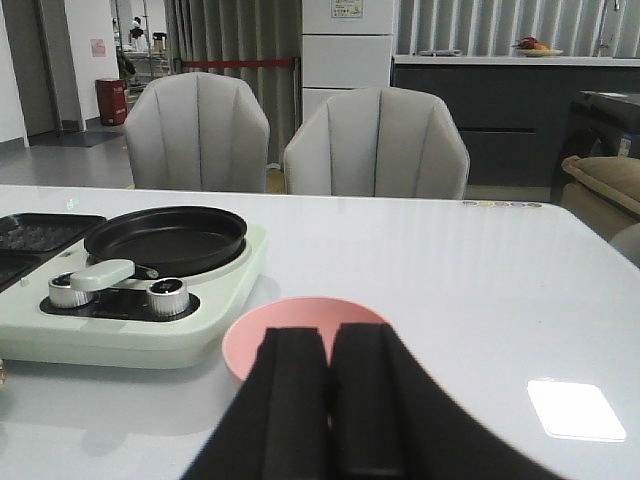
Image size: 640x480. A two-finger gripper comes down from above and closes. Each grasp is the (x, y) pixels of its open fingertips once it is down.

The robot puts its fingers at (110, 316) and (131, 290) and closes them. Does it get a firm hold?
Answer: No

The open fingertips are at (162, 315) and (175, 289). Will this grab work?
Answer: Yes

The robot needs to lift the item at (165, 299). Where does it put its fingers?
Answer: [[124, 301], [215, 302]]

